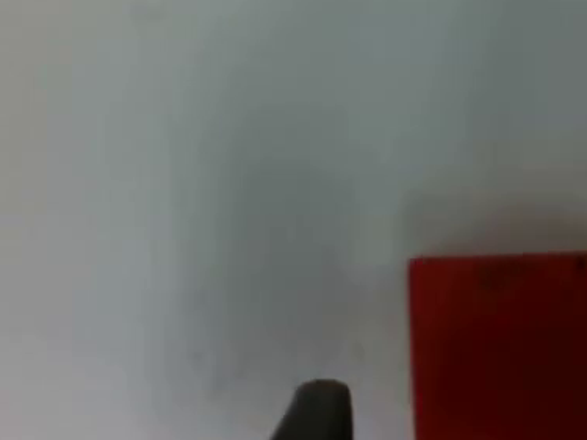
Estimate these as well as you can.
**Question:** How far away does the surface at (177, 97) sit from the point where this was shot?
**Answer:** 0.199m

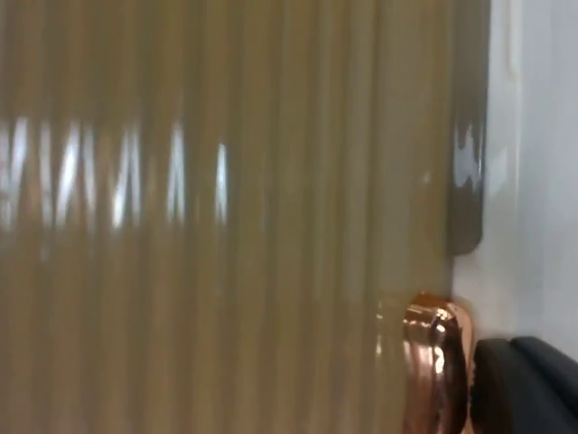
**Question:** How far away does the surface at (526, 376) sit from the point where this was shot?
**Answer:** 0.098m

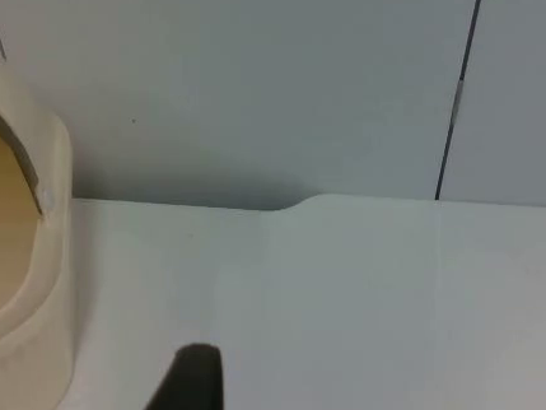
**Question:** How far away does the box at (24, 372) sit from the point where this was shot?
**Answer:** 0.533m

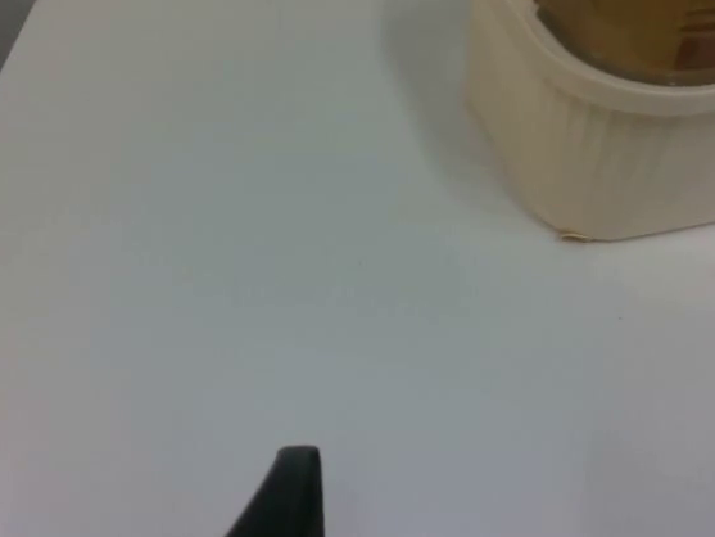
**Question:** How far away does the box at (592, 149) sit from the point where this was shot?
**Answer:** 0.461m

